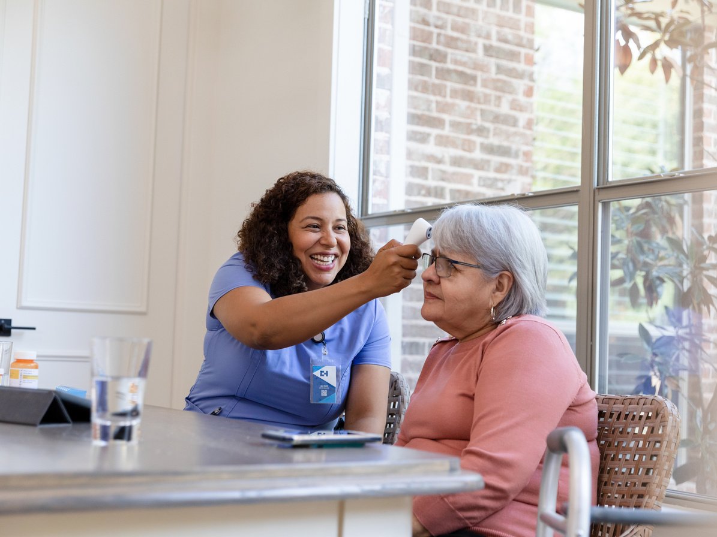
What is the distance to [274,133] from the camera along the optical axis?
375 centimetres

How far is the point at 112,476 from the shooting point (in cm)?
80

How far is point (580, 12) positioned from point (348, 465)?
7.06 ft

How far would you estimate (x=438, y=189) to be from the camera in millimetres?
3408

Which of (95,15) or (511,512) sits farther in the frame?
(95,15)

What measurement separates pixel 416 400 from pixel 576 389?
395mm

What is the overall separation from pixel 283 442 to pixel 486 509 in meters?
0.57

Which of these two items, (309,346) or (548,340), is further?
(309,346)

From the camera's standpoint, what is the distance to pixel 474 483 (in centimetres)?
97

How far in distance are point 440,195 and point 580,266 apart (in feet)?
3.56

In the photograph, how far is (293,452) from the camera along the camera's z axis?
1.00 meters

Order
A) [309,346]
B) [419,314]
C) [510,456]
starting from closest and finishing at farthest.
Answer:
[510,456] → [309,346] → [419,314]

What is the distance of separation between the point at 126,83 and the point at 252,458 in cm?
346

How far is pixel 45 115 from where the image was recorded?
3.79 metres

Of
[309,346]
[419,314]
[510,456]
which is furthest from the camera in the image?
[419,314]

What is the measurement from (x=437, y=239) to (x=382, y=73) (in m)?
1.85

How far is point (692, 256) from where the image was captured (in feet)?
7.43

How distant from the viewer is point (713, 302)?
220cm

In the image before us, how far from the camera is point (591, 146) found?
245cm

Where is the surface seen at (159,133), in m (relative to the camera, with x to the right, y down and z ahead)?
(-1.02, -0.69, 4.10)

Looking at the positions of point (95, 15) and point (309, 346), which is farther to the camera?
point (95, 15)

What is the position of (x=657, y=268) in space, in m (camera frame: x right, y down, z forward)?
(0.88, 0.00, 2.36)

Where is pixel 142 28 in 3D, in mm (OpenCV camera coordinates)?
(-1102, -1225, 4078)
